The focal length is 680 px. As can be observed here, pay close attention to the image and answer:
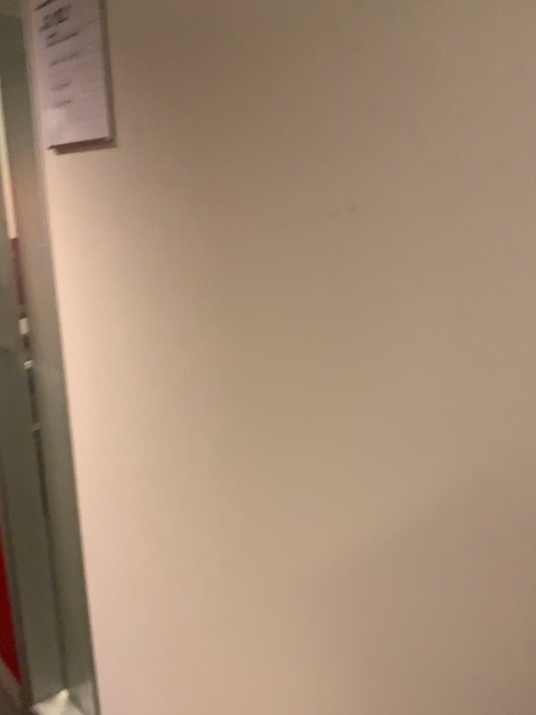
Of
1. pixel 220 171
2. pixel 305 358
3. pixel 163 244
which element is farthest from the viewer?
pixel 163 244

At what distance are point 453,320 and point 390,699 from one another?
0.41m

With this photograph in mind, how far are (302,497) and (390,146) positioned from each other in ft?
1.28

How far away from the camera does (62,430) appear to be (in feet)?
5.44

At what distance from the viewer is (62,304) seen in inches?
46.9

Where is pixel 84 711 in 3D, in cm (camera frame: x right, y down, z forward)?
(-49, 94, 181)

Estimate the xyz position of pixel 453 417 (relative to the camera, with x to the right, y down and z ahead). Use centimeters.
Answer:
(16, 5, 57)

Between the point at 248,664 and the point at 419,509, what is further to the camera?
the point at 248,664

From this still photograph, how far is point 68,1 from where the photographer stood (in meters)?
0.98

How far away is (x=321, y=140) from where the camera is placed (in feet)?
2.09

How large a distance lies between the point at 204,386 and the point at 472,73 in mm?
506

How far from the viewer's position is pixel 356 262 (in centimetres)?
63

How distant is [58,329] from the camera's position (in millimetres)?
1277

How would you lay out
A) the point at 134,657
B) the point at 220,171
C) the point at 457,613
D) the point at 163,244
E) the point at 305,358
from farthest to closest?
the point at 134,657 → the point at 163,244 → the point at 220,171 → the point at 305,358 → the point at 457,613

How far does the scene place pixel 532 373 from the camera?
19.9 inches

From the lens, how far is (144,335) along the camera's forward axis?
3.19ft

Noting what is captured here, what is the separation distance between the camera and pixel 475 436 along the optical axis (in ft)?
1.84

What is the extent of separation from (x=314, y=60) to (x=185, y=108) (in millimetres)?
225

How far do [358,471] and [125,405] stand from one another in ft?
1.64

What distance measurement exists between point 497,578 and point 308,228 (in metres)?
0.36

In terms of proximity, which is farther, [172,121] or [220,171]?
[172,121]

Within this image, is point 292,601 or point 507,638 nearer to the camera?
point 507,638

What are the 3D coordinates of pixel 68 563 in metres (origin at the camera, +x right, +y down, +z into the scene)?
(-0.51, 0.52, 1.73)
